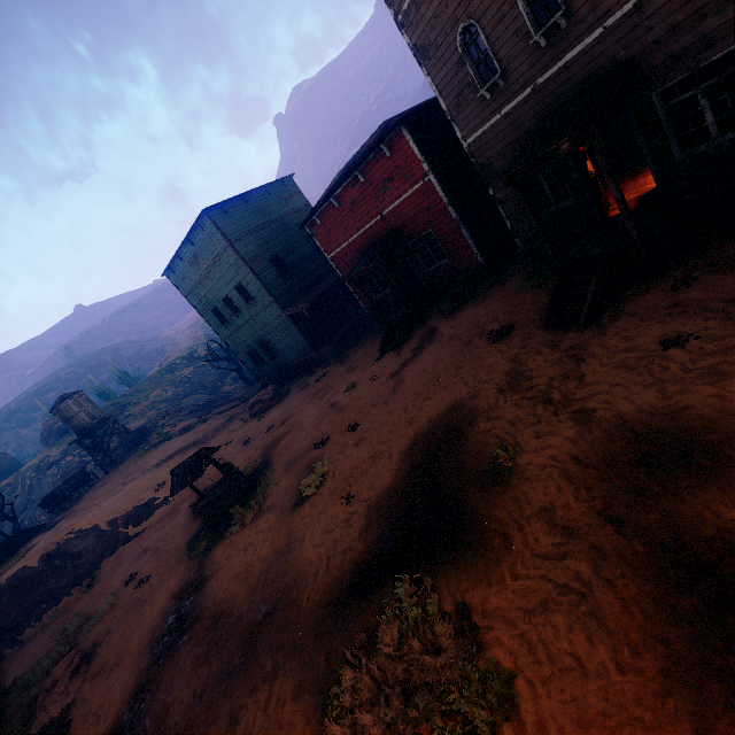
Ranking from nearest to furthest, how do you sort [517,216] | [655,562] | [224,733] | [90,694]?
1. [655,562]
2. [224,733]
3. [90,694]
4. [517,216]

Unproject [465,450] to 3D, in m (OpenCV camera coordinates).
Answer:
(2.04, 1.73, 7.62)

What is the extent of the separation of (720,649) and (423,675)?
284 centimetres

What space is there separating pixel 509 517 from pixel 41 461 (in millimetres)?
52013

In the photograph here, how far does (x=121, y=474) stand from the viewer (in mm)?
26828

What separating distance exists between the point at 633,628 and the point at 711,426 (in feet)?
9.40

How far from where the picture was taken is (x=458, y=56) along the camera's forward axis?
10.4 m

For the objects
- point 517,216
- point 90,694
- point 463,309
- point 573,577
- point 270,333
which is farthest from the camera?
point 270,333

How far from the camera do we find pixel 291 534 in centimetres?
913

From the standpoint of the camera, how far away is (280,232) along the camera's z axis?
946 inches

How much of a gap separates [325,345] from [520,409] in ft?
55.0

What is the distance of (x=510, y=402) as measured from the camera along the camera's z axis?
796 centimetres

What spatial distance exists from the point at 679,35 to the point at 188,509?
20.9 meters

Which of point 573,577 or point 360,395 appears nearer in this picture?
point 573,577

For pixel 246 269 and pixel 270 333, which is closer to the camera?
pixel 246 269

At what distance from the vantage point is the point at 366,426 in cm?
1156

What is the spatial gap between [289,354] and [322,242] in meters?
8.23

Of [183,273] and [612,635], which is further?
[183,273]

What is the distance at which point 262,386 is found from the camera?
2986cm

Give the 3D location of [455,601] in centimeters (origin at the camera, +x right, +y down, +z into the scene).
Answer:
(122, 324, 510)

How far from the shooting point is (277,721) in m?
5.31

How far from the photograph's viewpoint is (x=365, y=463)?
9.73m

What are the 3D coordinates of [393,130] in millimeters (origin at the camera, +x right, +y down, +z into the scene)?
(943, -8651, 13406)
